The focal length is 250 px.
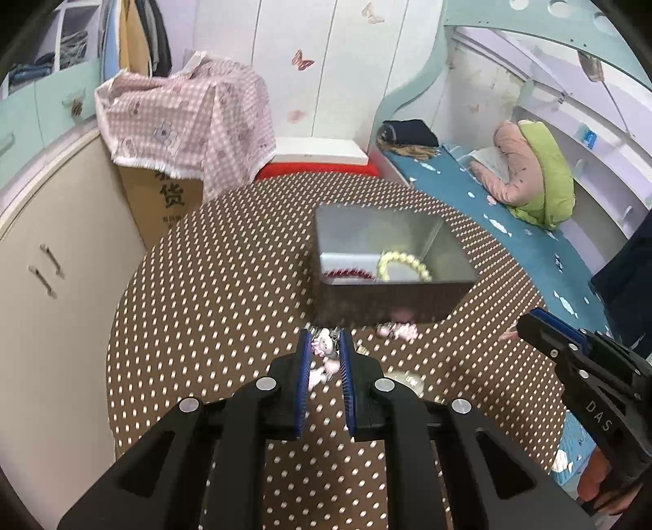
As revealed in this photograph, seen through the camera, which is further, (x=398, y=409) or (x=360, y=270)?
(x=360, y=270)

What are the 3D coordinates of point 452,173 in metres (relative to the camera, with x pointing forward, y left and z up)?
(1.297, -0.754, 0.597)

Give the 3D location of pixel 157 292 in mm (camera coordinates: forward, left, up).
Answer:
(226, 183, -21)

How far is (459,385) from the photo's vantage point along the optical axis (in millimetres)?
204

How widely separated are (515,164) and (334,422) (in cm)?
155.9

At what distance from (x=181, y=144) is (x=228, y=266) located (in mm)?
630

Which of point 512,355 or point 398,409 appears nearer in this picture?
point 398,409

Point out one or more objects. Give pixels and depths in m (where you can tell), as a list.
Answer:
- carton (153, 204): 0.804 m
- grey metal box (390, 301): 0.206 m
- small pink-and-white charm (323, 343): 0.220 m
- cream cabinet (53, 285)
- dark red bead bracelet (350, 274)
- pink charm (397, 331): 0.232 m

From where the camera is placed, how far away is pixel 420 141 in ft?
4.175

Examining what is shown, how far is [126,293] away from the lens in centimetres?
21.4

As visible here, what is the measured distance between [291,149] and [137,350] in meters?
1.317

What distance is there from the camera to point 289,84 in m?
1.151

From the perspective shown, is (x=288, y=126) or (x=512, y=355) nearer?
(x=512, y=355)

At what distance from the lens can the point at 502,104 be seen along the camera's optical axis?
49.78 inches

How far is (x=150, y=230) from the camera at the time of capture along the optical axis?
891 millimetres

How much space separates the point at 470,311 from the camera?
0.871 feet

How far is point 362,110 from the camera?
4.422 ft

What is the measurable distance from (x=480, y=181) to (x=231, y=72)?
1512mm
